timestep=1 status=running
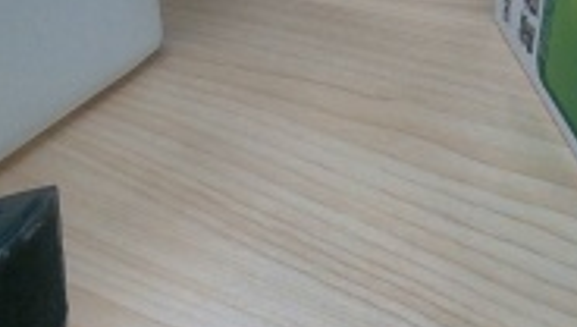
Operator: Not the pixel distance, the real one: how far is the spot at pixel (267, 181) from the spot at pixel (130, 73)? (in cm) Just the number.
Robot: 8.7
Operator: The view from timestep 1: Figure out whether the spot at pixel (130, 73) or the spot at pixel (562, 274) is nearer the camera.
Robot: spot at pixel (562, 274)
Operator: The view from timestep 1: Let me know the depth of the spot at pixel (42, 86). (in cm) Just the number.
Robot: 21.6
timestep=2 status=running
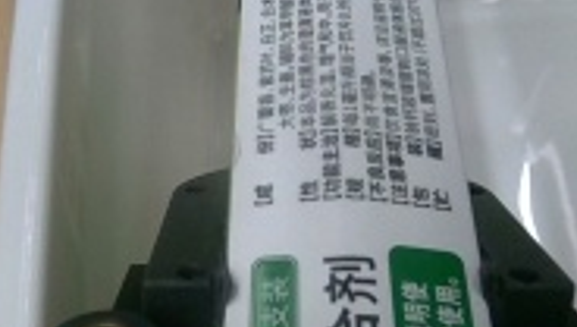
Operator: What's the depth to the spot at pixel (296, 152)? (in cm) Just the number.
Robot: 8.3
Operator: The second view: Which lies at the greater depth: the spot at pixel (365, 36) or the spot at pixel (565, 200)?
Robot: spot at pixel (565, 200)
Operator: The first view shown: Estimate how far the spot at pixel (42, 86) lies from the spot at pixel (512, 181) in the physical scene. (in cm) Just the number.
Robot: 14.7
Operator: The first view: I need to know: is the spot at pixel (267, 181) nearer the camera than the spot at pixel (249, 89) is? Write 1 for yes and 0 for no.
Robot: 1
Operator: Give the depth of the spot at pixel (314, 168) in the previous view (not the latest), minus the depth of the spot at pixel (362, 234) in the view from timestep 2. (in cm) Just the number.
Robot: 13.2
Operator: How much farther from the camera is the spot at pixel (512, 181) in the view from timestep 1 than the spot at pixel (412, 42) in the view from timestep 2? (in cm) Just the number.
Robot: 10.5
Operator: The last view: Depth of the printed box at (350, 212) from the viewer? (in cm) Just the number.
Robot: 7.9
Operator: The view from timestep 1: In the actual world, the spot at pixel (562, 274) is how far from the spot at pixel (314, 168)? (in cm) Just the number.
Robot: 7.6
